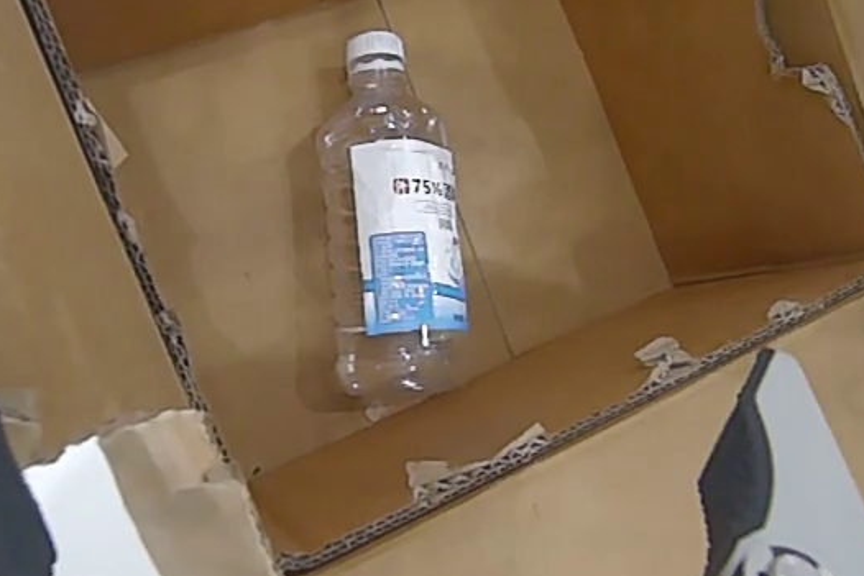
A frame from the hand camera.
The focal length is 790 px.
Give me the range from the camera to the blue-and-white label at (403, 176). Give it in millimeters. About 368 mm
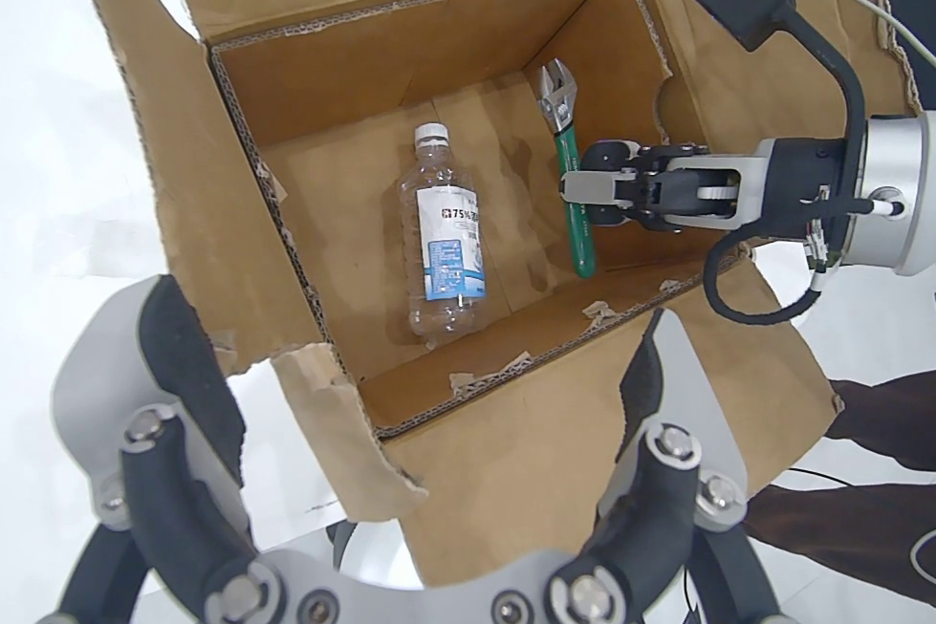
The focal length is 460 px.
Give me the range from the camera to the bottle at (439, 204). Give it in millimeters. About 368 mm
